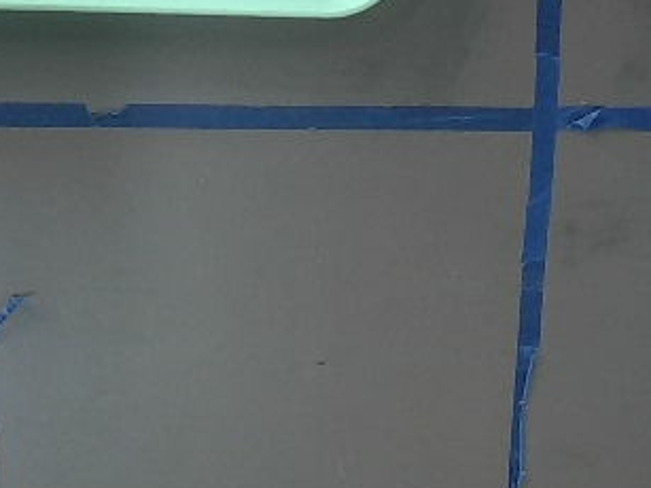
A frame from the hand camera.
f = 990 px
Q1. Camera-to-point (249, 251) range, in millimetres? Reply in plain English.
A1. Close to 424 millimetres.

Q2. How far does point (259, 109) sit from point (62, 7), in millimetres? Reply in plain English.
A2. I'd say 85 millimetres.

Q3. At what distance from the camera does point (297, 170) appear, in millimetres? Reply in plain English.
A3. 416 millimetres from the camera.

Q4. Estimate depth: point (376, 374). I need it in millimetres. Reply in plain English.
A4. Depth: 439 millimetres.

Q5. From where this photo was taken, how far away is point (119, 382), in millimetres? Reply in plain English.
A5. That's 438 millimetres.

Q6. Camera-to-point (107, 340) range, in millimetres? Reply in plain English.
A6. I'd estimate 433 millimetres.

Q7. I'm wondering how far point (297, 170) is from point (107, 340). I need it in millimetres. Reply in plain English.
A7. Best guess: 112 millimetres.

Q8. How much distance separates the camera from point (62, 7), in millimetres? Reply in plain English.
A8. About 383 millimetres.

